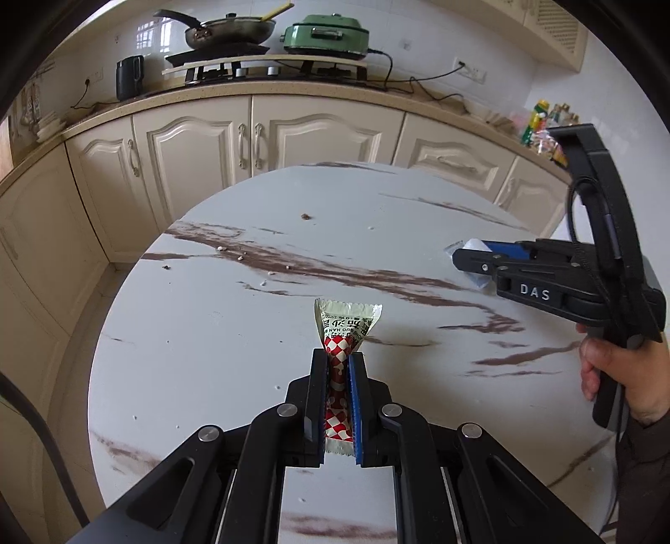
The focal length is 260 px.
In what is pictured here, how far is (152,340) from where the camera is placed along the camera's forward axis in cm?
17.5

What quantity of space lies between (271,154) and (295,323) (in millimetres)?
702

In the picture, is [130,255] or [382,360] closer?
[382,360]

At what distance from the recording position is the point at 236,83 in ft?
1.748

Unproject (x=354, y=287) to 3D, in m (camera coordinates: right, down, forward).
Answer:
(0.017, -0.006, 0.242)

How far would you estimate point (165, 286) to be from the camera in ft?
0.687

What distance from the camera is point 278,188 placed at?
0.332 metres

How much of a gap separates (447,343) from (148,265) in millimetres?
299

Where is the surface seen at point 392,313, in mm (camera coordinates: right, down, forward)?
(49, 17, 229)

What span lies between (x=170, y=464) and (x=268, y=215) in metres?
0.282

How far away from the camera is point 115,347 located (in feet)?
0.534

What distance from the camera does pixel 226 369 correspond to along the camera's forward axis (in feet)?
0.573

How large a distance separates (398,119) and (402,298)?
645 millimetres

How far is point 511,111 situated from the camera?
0.957 m

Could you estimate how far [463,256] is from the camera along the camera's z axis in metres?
0.211

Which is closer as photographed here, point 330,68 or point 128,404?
point 128,404

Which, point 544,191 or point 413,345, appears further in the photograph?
point 544,191
